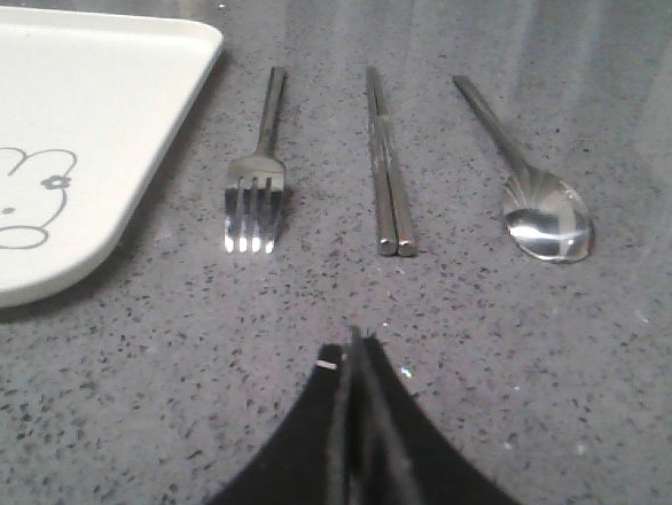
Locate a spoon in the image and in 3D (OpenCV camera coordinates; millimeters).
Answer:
(530, 193), at (86, -26, 250)

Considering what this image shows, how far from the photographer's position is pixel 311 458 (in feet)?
0.24

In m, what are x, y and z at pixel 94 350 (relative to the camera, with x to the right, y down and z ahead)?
(-0.072, 0.029, 0.172)

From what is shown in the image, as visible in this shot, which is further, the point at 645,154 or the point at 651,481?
the point at 645,154

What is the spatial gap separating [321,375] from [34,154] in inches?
8.53

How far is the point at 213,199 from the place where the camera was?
0.24 m

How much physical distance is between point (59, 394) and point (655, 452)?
0.16 m

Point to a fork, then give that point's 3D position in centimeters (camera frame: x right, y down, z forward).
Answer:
(257, 180), at (-3.2, -2.9, 22.6)

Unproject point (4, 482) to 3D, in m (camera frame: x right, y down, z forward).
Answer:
(-0.080, 0.055, 0.140)

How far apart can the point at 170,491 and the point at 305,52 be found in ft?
1.03

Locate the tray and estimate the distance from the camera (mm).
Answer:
[60,141], 266 mm

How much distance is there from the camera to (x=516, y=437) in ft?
0.51

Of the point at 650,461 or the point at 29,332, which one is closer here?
the point at 650,461

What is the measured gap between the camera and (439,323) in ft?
0.62

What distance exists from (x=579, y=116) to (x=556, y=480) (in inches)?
9.38

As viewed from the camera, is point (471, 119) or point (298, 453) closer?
point (298, 453)

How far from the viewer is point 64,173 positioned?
0.803 feet

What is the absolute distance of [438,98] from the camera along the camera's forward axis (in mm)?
336

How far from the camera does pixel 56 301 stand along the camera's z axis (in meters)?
0.19

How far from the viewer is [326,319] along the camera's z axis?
0.19 meters
